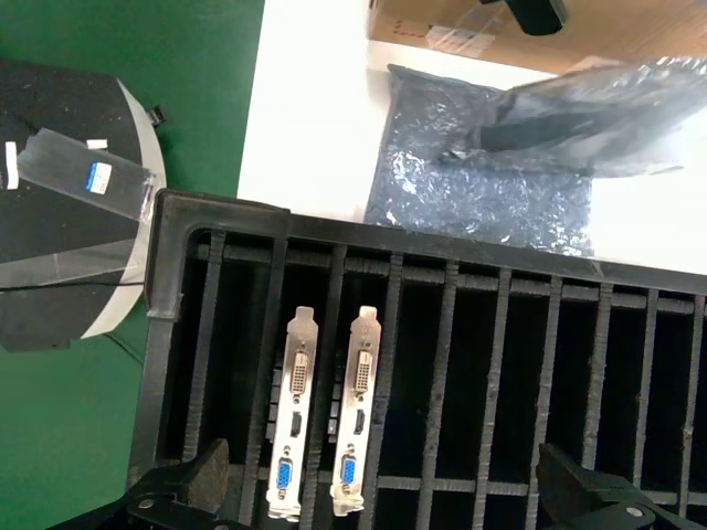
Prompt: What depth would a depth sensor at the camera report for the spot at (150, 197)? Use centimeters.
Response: 81 cm.

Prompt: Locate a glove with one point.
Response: Glove not found.

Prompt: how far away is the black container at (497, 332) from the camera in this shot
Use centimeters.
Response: 30 cm.

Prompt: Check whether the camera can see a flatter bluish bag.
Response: Yes.

